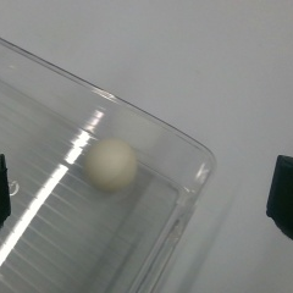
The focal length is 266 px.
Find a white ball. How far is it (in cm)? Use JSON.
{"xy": [110, 165], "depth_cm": 18.7}
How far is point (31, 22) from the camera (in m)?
0.297
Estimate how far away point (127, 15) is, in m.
0.293
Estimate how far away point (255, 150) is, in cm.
23.0
